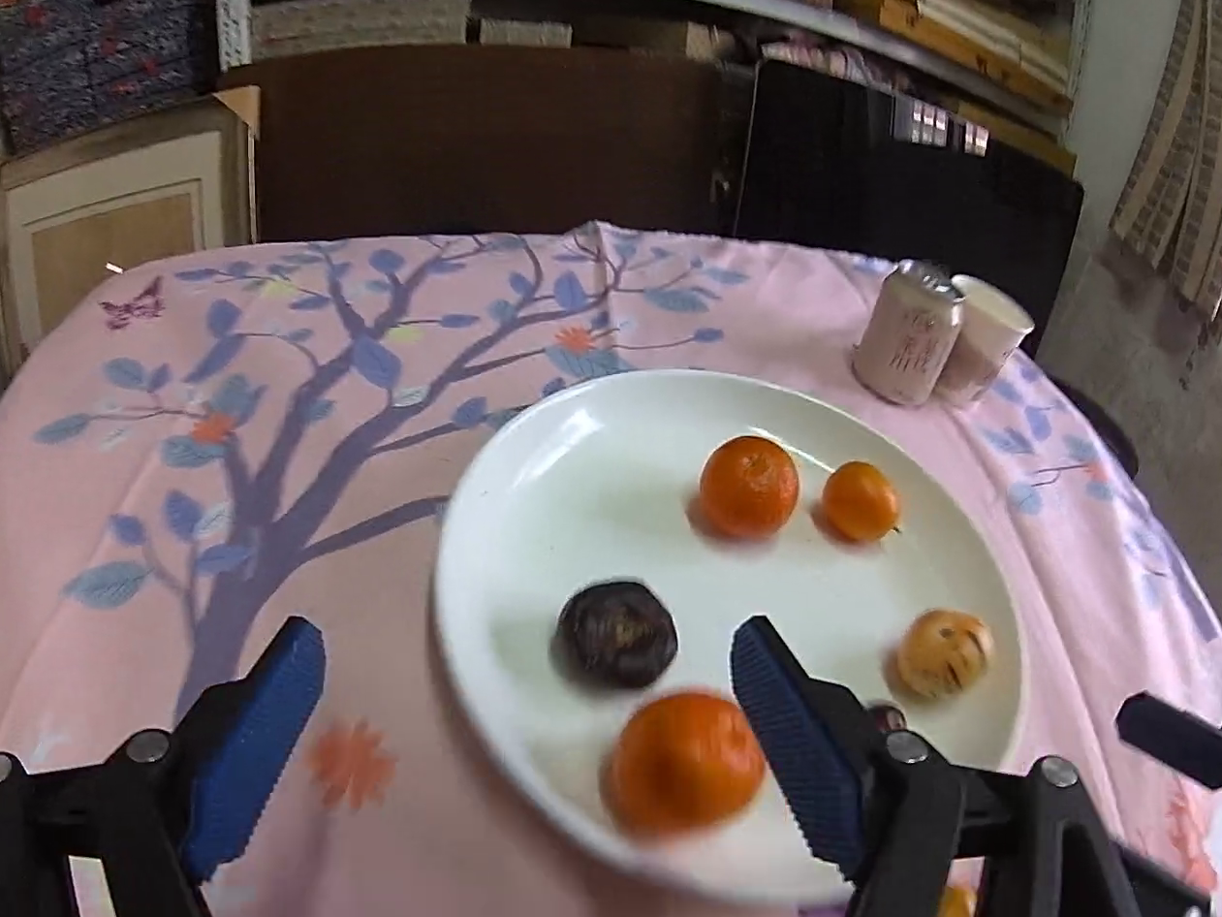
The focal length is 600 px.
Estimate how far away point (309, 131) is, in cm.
86.4
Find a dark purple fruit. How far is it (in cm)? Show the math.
Position in the image: (612, 629)
Opposite edges: (557, 634), (675, 634)
Size in the image = 675 - 557 = 118 px
True size ~ 4.2 cm
Distance from the camera = focal length * true size / size in the image = 600 * 4.2 / 118 = 21.4 cm
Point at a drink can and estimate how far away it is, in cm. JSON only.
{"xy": [903, 349], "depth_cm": 33.8}
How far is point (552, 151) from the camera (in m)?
0.94
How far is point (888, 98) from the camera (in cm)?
78.5
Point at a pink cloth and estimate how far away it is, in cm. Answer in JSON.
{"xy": [225, 458], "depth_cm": 28.5}
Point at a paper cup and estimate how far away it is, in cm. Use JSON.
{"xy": [995, 323], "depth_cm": 31.1}
